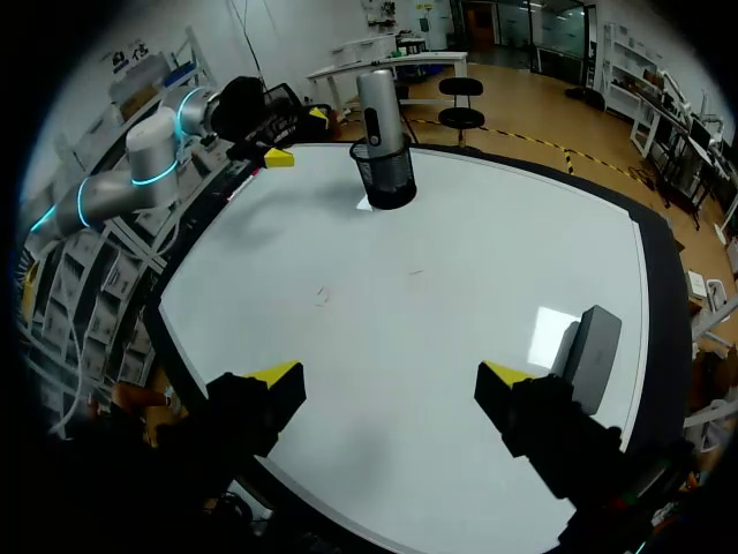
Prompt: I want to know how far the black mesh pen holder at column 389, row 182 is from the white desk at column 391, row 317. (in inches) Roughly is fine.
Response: The actual distance between the black mesh pen holder at column 389, row 182 and the white desk at column 391, row 317 is close to 8 in.

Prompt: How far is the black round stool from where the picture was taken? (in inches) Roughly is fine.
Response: The depth of the black round stool is 52 in.

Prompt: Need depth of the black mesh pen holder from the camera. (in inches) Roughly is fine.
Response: In this image, the depth of the black mesh pen holder is roughly 13 in.

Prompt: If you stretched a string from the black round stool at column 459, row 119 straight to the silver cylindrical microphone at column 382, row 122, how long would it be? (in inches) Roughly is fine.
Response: The silver cylindrical microphone at column 382, row 122 lies at a distance from the black round stool at column 459, row 119 of about 57 in.

